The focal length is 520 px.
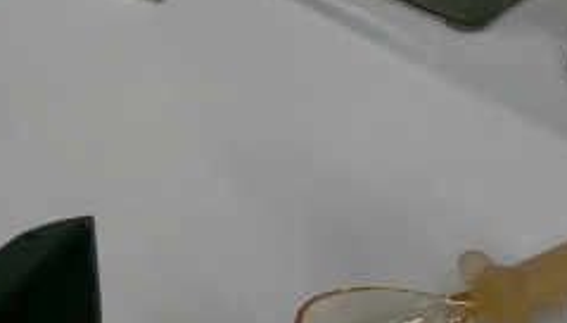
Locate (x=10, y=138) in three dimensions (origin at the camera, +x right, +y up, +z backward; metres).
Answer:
(-0.106, 0.009, -0.201)

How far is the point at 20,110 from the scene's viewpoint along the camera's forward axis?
213mm

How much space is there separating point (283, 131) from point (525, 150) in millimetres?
83

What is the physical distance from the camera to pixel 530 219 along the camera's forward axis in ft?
0.503

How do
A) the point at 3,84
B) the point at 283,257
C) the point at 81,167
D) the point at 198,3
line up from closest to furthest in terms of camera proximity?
1. the point at 283,257
2. the point at 81,167
3. the point at 3,84
4. the point at 198,3

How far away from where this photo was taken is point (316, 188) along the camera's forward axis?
0.169 m

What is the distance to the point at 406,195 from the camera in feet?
0.537

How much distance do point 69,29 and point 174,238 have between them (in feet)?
0.473

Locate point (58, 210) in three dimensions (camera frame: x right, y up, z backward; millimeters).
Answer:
(-76, -17, -173)

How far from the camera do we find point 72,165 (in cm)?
18.8

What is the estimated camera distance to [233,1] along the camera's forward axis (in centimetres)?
25.5

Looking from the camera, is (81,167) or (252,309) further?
(81,167)

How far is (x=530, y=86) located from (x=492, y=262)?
0.083 metres

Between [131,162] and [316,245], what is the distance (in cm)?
7.6

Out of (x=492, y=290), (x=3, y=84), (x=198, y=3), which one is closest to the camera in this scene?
(x=492, y=290)

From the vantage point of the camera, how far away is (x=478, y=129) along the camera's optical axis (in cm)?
18.1

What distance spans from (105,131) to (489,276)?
0.145 meters

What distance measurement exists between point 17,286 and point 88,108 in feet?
0.518

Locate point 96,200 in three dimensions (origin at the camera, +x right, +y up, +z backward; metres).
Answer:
(-0.064, -0.014, -0.175)

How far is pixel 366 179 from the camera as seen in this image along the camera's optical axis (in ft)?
0.558

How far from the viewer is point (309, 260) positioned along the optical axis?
0.495ft

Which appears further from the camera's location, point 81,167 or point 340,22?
point 340,22

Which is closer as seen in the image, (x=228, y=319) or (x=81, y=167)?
(x=228, y=319)
